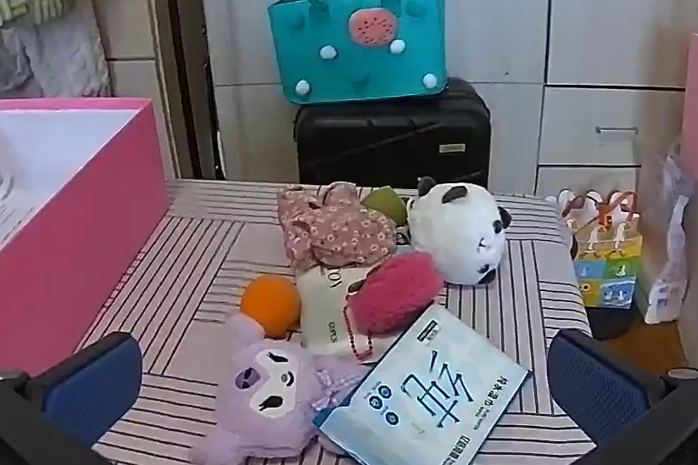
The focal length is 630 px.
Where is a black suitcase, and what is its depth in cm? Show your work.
Location: (403, 140)
Endpoints: (294, 136), (490, 131)
Span in pixels = √((490 − 294)² + (136 − 131)²) = 196 px
Physical span ≈ 34.8 cm
Depth = focal length × physical span / span in pixels = 630 × 34.8 / 196 = 111.9 cm
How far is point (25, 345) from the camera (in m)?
0.359
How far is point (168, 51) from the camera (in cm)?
146.5
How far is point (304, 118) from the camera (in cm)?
112.8
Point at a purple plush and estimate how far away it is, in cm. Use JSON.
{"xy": [271, 389], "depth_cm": 33.9}
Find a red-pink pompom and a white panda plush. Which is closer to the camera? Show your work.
Red-pink pompom: pixel (403, 286), depth ≈ 38.6 cm
White panda plush: pixel (460, 224), depth ≈ 44.6 cm
Comparison: 38.6 < 44.6
Answer: red-pink pompom
